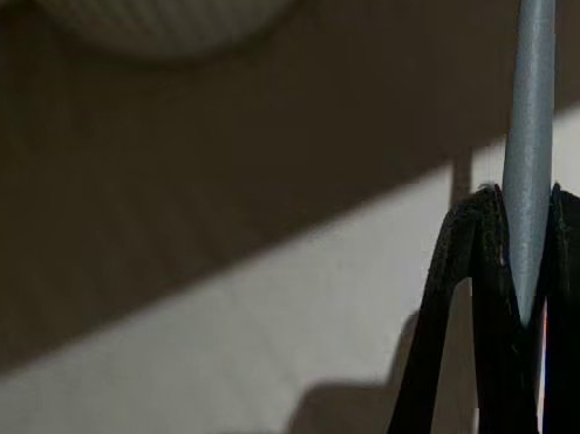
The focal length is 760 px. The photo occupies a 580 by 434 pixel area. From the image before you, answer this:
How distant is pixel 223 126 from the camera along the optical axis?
0.769ft

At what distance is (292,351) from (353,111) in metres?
0.072

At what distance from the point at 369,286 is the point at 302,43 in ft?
0.256

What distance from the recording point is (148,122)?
239 mm

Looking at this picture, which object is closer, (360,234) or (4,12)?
(360,234)

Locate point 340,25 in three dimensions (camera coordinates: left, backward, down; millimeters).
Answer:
(-16, -238, -59)

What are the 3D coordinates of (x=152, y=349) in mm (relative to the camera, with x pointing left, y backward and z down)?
(36, -218, 36)

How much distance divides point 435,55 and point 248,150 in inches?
2.46

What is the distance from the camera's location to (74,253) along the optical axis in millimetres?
231

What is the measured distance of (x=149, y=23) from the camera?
0.724 feet

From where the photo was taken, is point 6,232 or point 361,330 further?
point 6,232

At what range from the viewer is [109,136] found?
24.0cm

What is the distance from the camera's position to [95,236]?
9.11 inches

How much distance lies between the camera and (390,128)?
0.225 m

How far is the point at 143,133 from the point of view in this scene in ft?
0.782

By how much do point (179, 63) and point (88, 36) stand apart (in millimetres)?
25
